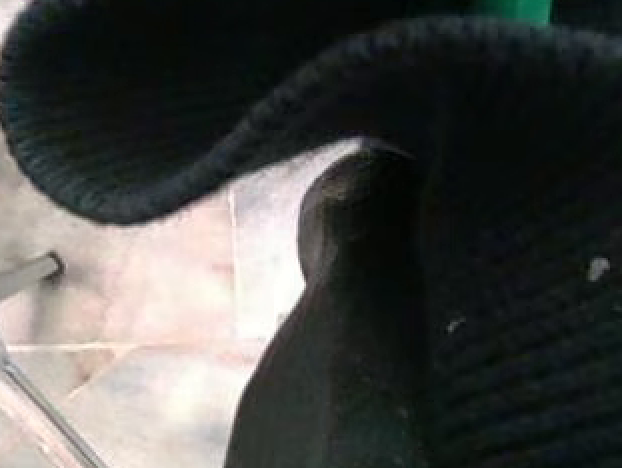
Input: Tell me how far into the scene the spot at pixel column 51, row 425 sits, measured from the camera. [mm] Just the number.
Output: 566
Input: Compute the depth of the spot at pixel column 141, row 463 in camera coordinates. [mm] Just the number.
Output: 788
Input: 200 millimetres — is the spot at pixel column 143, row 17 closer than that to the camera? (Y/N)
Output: Y
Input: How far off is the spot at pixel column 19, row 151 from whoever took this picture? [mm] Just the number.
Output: 65
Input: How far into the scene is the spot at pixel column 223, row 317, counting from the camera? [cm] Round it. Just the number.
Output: 84
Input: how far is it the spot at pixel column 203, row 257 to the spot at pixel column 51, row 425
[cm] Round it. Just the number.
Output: 33
